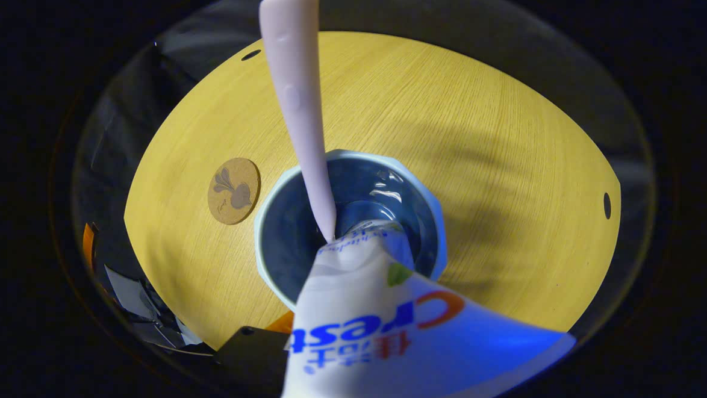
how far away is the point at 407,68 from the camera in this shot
Looks like 20.4 centimetres.
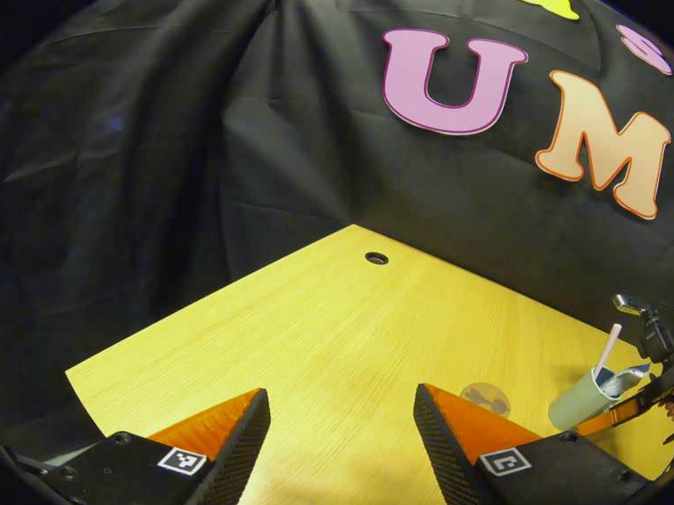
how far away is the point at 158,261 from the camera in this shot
Looks like 65.8 centimetres.
